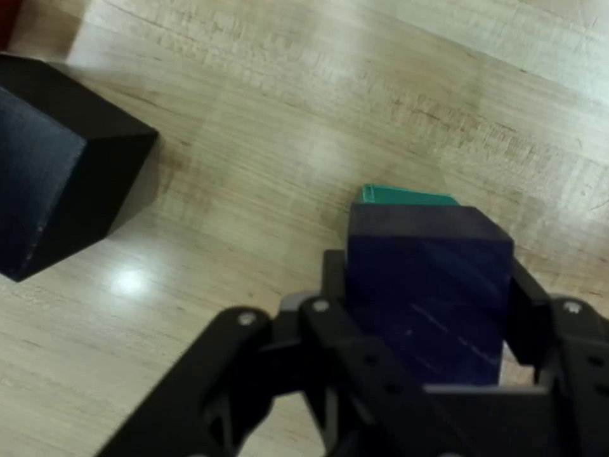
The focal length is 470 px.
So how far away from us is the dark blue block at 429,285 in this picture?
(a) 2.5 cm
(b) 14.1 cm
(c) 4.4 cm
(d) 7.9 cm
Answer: (b)
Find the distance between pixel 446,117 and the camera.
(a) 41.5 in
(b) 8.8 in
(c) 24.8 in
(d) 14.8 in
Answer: (b)
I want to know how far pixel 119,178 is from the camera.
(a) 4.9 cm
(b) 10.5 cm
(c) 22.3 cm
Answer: (c)
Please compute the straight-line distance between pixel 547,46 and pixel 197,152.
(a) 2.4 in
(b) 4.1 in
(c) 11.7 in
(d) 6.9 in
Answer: (d)
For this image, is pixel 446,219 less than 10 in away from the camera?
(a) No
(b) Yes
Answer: (b)
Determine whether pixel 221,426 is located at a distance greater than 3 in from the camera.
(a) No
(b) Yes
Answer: (b)
